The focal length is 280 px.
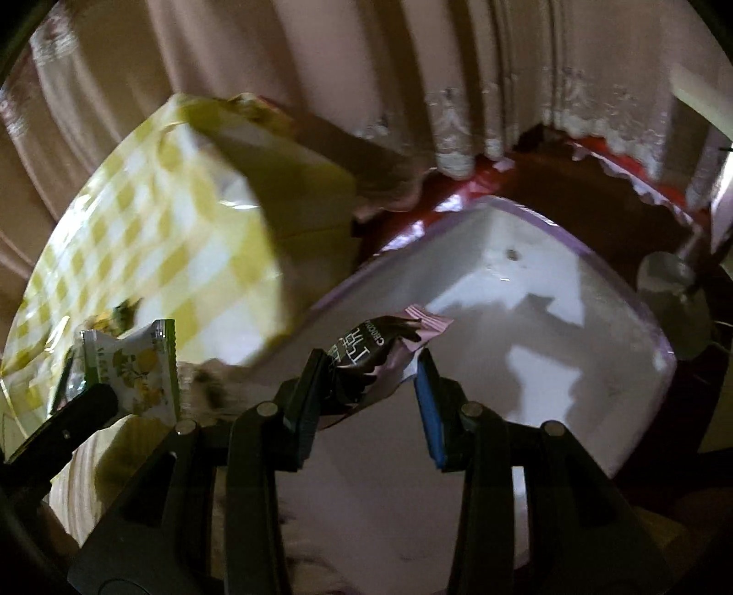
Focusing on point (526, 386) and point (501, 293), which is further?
point (501, 293)

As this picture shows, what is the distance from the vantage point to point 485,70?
2.153 feet

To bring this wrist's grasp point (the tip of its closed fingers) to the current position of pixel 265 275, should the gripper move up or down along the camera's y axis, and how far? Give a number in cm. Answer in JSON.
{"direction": "up", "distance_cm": 4.4}

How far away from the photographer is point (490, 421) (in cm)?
7.1

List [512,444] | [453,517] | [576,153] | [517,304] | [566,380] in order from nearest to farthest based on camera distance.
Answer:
[512,444], [453,517], [566,380], [517,304], [576,153]

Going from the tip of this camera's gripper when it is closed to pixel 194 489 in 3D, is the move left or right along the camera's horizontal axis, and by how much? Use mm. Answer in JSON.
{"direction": "left", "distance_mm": 43}

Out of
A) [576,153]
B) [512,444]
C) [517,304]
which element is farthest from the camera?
[576,153]

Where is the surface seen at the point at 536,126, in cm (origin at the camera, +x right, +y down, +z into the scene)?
(82.7, -79.4, 106.8)

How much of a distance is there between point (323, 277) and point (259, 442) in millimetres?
404

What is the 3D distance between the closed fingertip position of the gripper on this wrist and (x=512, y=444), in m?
0.076

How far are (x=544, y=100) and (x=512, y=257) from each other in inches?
50.68

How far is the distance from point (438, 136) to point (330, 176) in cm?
60.0

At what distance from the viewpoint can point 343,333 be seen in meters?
0.267

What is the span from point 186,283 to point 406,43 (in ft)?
2.514

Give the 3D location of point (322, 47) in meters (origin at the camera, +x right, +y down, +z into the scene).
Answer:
(-0.109, -0.542, 0.467)

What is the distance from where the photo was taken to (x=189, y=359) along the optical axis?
0.211 metres

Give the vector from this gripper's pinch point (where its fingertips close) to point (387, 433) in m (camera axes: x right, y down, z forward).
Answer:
(0.016, 0.111, 0.122)

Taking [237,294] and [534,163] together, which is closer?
[237,294]

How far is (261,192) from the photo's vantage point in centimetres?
33.4

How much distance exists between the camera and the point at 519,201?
1021 millimetres

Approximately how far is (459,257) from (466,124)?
70.0 centimetres

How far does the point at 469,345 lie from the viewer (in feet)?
0.952

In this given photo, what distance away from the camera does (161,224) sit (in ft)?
1.170

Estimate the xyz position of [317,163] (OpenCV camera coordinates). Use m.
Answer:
(-0.078, -0.180, 0.386)

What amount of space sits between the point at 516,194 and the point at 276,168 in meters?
1.051

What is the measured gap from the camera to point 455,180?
3.496 feet
